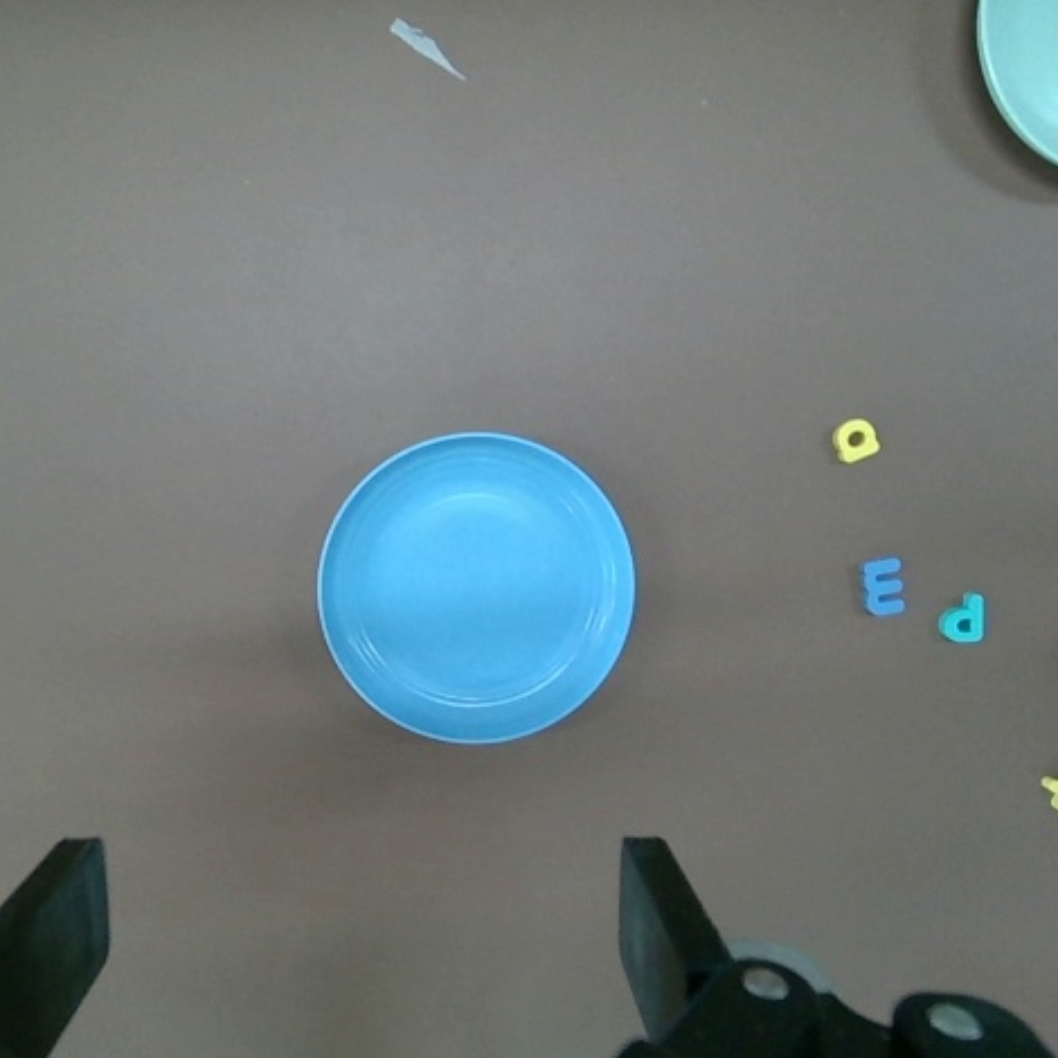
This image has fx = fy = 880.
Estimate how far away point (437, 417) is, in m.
0.553
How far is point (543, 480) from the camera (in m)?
0.545
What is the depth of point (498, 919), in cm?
59.3
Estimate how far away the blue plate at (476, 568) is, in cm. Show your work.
Real size ≈ 19.6 cm
Opposite edges: (318, 588), (633, 588)
Size in the image = 633 − 318 = 315 px
Depth = focal length × real size ÷ size in the image = 880 × 19.6 ÷ 315 = 54.8 cm
